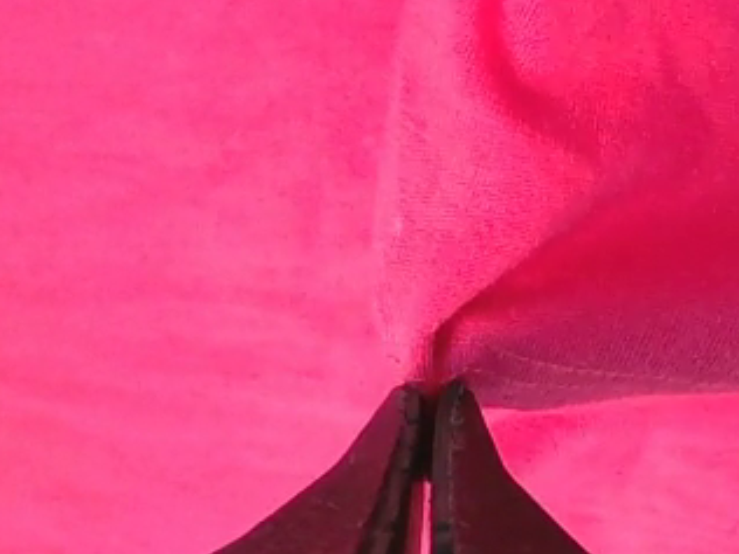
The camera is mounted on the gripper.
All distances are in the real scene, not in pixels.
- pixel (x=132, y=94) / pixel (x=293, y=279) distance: 5 cm
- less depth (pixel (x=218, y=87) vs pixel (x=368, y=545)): pixel (x=368, y=545)
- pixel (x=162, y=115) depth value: 20 cm
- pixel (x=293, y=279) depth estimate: 21 cm
